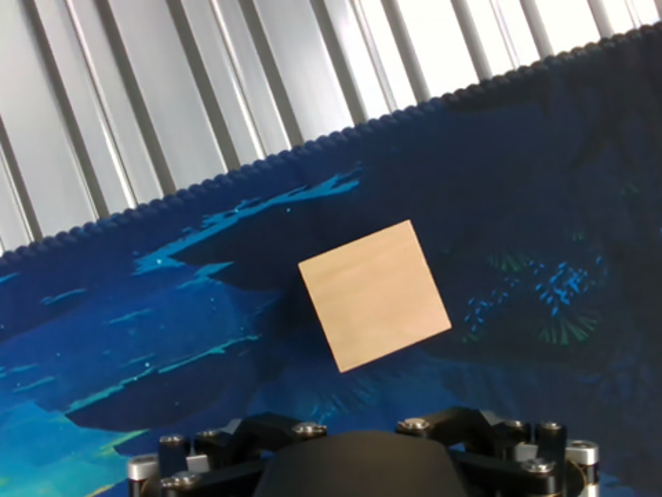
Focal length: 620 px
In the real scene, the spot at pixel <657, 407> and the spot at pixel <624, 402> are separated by 2 cm, point to point.
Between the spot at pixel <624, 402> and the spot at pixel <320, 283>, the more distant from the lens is the spot at pixel <624, 402>.
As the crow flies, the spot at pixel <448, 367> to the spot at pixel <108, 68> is 27 cm.
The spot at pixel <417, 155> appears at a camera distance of 37 cm.
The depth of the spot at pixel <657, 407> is 37 cm.
